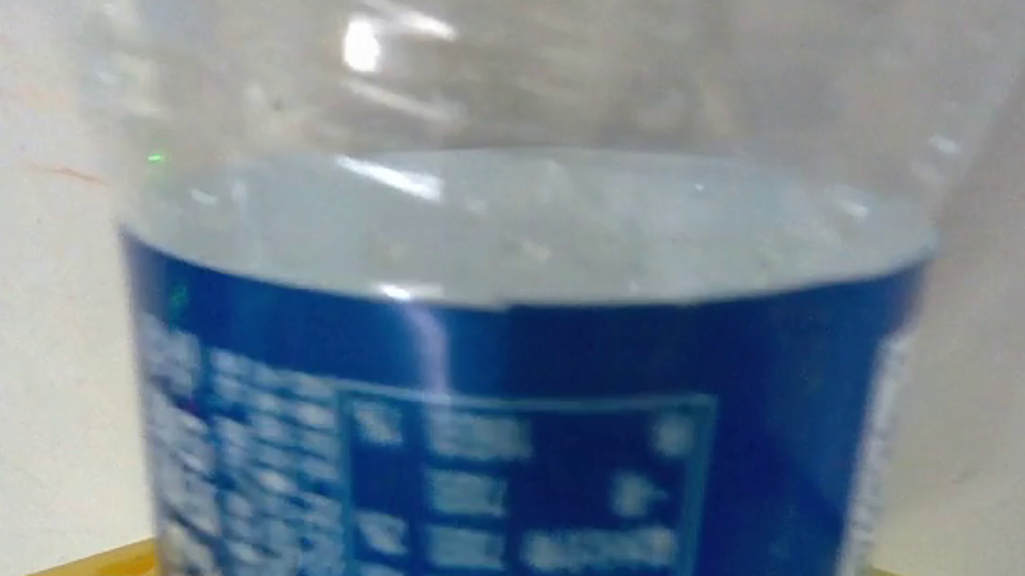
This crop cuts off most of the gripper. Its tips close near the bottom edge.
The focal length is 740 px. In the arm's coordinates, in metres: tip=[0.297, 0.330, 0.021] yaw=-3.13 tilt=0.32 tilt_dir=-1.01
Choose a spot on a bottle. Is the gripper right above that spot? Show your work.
Bottle: at (534, 173)
Going straight down, the gripper lands at: (483, 546)
Gap right in the image: about 0.005 m
Gap up in the image: about 0.050 m
Image right, in the arm's axes = (cos(yaw), sin(yaw)) = (cos(-3.13), sin(-3.13)) = (-1.000, -0.012)
Image up, in the arm's axes = (-sin(yaw), cos(yaw)) = (0.012, -1.000)
Move = gap right * image right + gap up * image up = 0.005 * (-1.000, -0.012) + 0.050 * (0.012, -1.000) = (-0.004, -0.050) m
Goal = tip + move = (0.297, 0.330) + (-0.004, -0.050) = (0.293, 0.280) m
Distance to move = sqrt((-0.004)^2 + (-0.050)^2) = 0.050 m
Lined up (within 0.02 m)? 0.050 >= 0.02, so no
